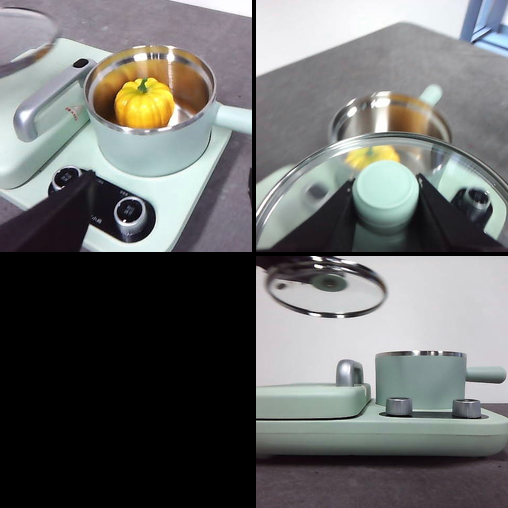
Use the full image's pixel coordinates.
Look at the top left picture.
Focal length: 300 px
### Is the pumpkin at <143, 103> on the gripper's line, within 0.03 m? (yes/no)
no

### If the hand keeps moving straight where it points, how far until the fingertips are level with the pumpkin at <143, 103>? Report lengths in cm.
25.5 cm

